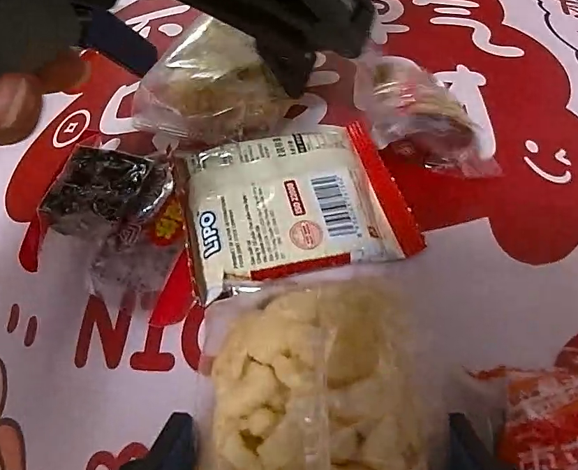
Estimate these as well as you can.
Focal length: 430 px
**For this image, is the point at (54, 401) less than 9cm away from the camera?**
no

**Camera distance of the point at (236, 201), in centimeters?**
15.4cm

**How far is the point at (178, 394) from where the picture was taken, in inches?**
5.4in

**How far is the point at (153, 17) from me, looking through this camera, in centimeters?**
29.1cm

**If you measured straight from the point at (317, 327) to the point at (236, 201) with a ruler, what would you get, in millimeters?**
65mm

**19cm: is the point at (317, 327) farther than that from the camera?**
no

